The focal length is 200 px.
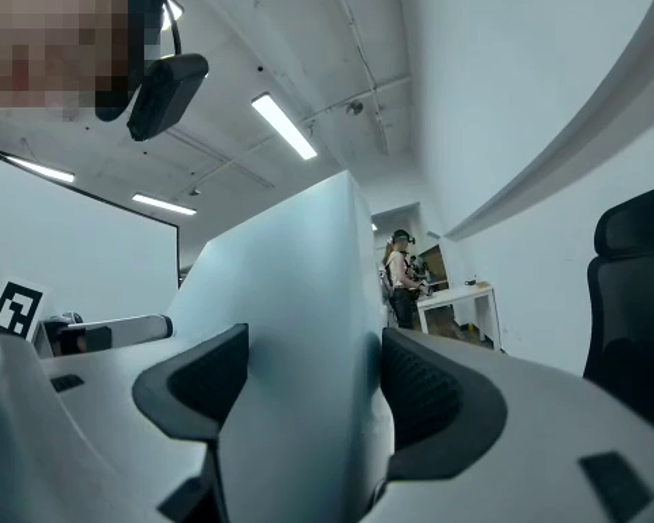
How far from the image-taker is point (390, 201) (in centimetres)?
333.9

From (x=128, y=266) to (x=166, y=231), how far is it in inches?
14.96

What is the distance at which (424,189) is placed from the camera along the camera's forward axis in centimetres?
312.5

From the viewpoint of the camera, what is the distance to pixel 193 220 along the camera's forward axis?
5141mm

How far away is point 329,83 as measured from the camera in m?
1.856

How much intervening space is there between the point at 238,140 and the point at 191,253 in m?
3.893

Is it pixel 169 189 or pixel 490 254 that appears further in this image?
pixel 169 189

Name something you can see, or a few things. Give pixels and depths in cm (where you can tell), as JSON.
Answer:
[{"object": "folder", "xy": [290, 296]}, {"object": "chair", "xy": [645, 296]}, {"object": "white desk", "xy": [464, 294], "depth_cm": 197.5}]

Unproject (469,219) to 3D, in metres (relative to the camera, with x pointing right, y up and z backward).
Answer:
(1.483, 0.395, -1.888)

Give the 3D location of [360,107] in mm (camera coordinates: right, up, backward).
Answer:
(394, 1625, -1830)

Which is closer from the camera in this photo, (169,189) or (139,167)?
(139,167)

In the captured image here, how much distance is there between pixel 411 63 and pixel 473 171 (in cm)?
128.7

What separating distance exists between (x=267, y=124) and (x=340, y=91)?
114.7 centimetres

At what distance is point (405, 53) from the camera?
53.84 inches

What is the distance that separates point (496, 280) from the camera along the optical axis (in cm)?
172.8

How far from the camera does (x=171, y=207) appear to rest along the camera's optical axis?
3.094m

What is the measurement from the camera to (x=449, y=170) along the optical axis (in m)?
1.799

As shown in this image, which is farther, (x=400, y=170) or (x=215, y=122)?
(x=400, y=170)
